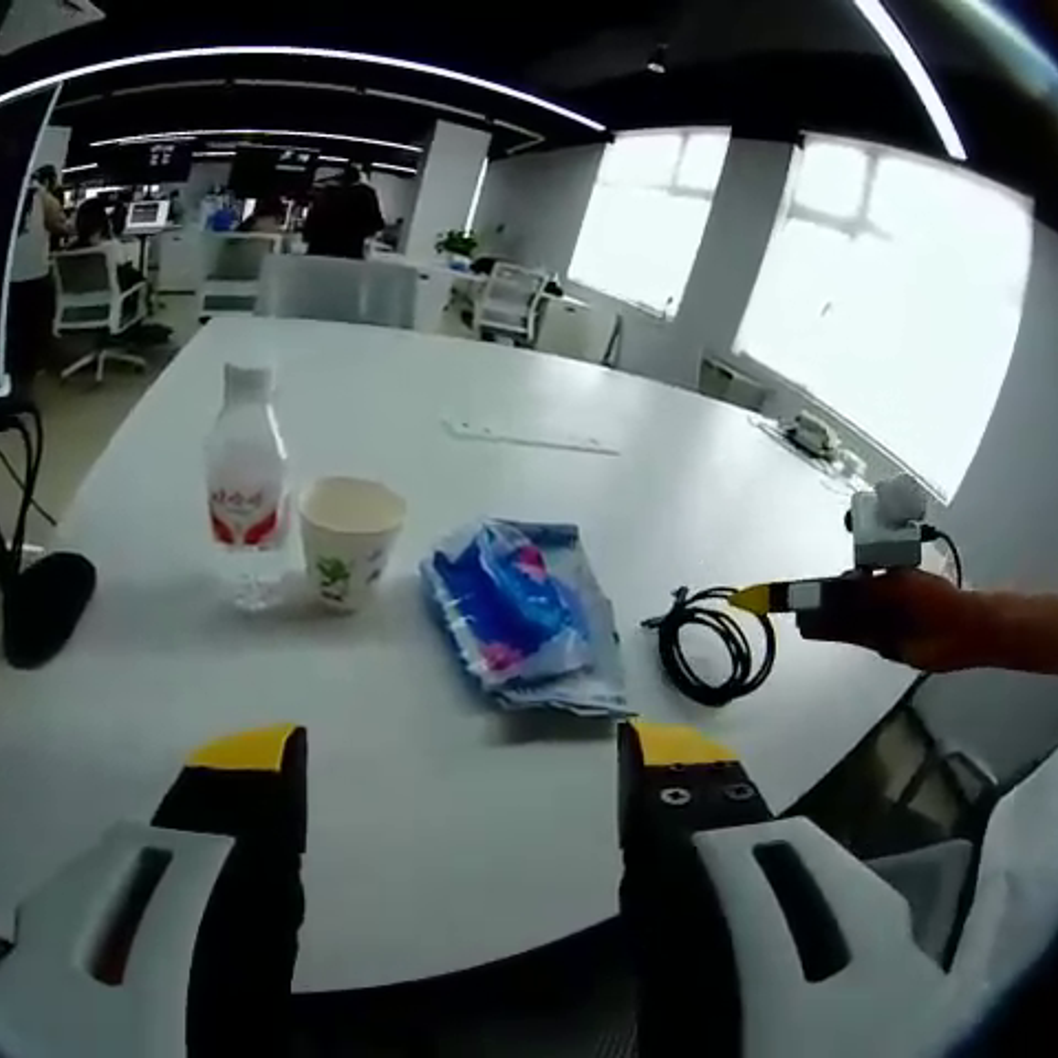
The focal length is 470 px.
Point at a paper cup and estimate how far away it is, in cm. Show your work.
Location: (353, 516)
Endpoints: (322, 600), (362, 478)
Size in pixels = √((362 − 322)² + (600 − 478)²) = 128 px
Physical size ≈ 9.2 cm
Depth = focal length × physical size ÷ size in pixels = 470 × 9.2 ÷ 128 = 33.8 cm
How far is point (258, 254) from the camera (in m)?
2.056
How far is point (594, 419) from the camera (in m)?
0.850
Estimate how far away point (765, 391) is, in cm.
234.7
